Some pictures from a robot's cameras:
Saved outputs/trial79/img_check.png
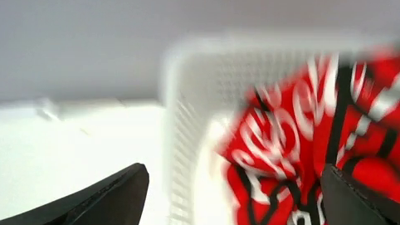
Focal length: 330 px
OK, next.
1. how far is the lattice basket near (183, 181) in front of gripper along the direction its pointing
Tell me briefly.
7.8 centimetres more.
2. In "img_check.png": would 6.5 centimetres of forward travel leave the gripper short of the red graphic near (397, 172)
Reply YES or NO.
NO
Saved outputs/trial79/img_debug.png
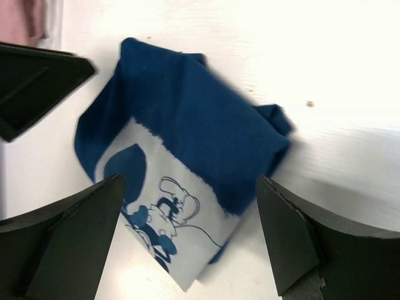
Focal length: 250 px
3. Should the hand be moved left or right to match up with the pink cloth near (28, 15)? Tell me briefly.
Left, judging by the image.
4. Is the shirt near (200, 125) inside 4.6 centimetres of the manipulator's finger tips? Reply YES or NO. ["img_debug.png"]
NO
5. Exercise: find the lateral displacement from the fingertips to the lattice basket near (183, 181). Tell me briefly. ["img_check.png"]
Estimate: 5.4 centimetres to the left.
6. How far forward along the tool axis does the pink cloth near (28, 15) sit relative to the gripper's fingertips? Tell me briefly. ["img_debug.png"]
Around 32.7 centimetres forward.
